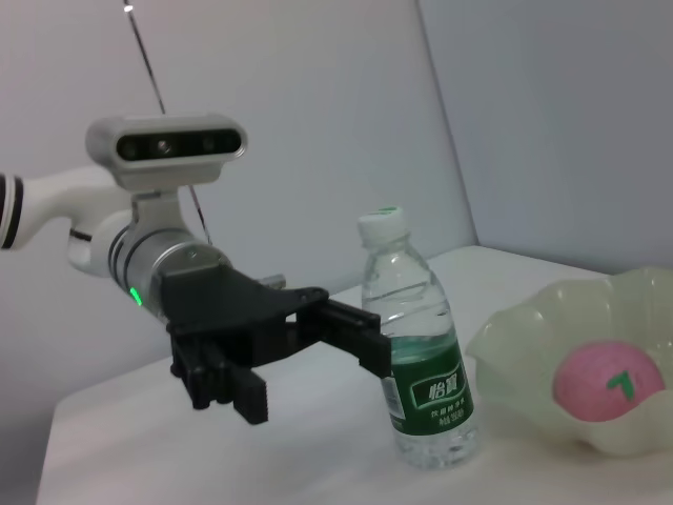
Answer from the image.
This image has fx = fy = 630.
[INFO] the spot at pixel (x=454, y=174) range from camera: 37 in
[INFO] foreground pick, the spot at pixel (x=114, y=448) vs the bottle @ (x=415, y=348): The bottle @ (x=415, y=348)
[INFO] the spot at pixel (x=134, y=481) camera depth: 21 in
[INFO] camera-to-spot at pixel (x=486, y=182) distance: 34 in
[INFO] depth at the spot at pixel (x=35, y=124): 29 in
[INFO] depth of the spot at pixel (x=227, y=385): 12 in
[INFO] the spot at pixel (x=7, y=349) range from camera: 30 in
